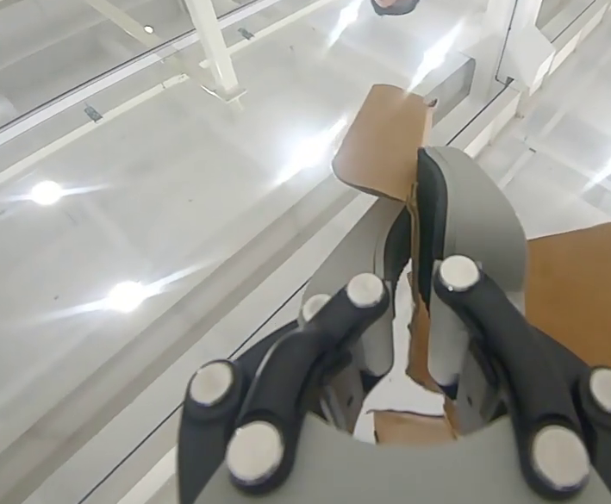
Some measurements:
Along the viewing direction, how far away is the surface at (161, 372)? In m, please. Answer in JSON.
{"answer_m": 4.48}

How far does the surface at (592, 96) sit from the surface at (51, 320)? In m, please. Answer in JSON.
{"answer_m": 6.15}

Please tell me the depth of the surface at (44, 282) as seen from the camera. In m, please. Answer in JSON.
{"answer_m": 4.31}

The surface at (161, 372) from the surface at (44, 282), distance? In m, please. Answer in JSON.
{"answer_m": 1.35}

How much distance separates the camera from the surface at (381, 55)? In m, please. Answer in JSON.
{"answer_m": 4.69}

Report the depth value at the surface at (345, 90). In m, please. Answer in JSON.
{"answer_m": 4.65}

